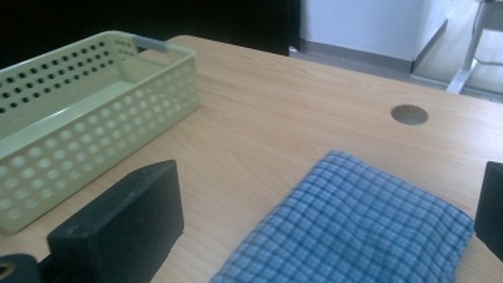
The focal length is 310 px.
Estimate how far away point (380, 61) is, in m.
1.778
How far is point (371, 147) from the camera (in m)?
0.375
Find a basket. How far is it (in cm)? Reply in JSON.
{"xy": [61, 87], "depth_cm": 46.4}
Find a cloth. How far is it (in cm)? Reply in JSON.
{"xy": [347, 258], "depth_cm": 24.6}
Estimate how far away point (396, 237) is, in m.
0.247
